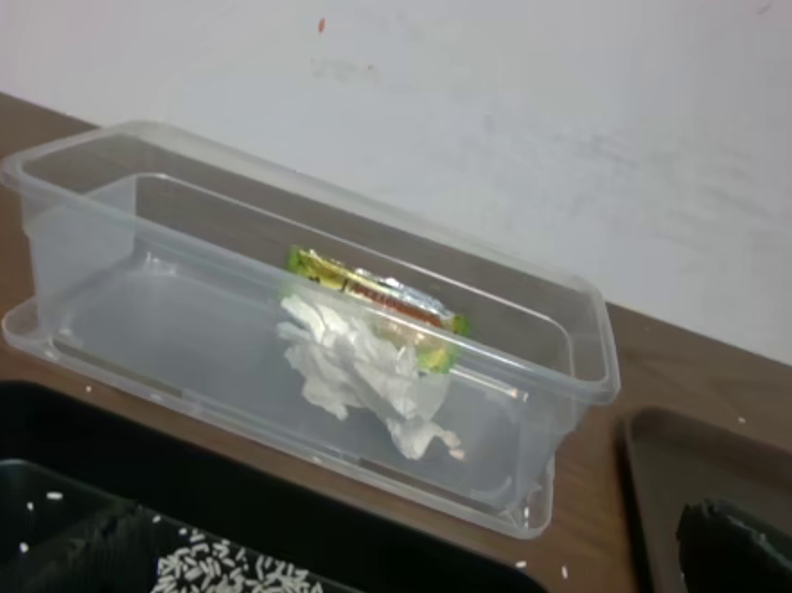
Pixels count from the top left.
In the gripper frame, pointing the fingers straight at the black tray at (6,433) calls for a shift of 182 mm left and 84 mm down.
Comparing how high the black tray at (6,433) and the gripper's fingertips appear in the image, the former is higher.
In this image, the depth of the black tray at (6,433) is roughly 257 mm.
